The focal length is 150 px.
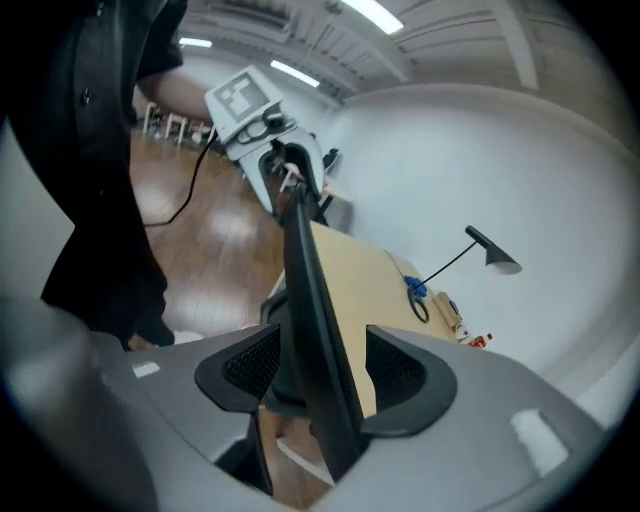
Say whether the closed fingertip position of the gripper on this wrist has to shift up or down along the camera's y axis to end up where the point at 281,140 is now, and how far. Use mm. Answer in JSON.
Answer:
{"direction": "up", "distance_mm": 202}

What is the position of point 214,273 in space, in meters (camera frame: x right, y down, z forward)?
(-0.831, 0.171, 1.013)

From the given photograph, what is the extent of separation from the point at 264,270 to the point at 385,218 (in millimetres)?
1362

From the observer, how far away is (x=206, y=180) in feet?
5.697

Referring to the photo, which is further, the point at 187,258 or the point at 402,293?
the point at 187,258

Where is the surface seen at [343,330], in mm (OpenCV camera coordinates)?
(55, 205, 362)

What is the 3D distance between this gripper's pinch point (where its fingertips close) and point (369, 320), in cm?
40.1

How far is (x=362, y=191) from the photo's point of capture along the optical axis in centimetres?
198.5

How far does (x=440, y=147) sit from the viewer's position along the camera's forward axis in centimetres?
106.9

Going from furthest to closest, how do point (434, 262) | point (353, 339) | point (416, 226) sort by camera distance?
point (416, 226) > point (434, 262) > point (353, 339)

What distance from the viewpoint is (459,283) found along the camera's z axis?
853 mm

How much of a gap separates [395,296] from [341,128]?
3.895 m

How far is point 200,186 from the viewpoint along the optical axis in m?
1.588

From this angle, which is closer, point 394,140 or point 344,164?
point 394,140

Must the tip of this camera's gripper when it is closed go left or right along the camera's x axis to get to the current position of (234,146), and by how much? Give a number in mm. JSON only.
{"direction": "left", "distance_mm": 109}

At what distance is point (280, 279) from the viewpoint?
0.942 metres

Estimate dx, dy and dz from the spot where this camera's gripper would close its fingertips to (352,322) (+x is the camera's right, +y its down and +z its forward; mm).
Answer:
(92, 148, 291)

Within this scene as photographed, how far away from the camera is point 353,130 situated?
2493 mm

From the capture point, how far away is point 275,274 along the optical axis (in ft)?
4.439

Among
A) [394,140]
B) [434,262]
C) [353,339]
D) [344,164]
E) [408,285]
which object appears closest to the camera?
[353,339]

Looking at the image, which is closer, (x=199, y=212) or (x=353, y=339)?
(x=353, y=339)

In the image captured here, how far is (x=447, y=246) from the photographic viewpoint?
98.1 centimetres

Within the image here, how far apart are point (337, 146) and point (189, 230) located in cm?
320.8

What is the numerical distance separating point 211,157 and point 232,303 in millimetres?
3055

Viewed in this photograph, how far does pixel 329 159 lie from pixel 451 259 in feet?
9.130

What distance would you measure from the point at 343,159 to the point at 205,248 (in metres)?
2.683

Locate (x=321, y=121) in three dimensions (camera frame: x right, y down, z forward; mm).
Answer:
(-30, -4368, 4151)
